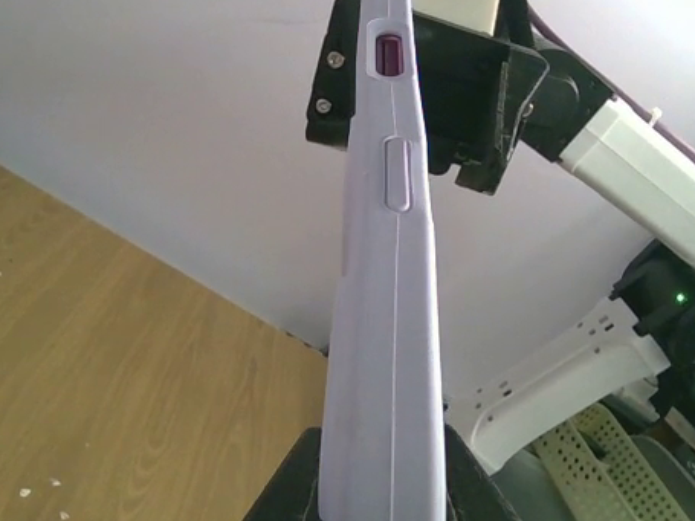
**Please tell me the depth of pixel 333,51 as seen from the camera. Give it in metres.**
0.257 metres

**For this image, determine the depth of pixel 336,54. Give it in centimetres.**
25.6 centimetres

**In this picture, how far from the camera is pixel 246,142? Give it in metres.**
0.739 metres

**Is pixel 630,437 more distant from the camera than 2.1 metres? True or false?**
false

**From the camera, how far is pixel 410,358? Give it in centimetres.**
6.9 centimetres

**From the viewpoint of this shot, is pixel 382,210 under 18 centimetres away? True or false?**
true

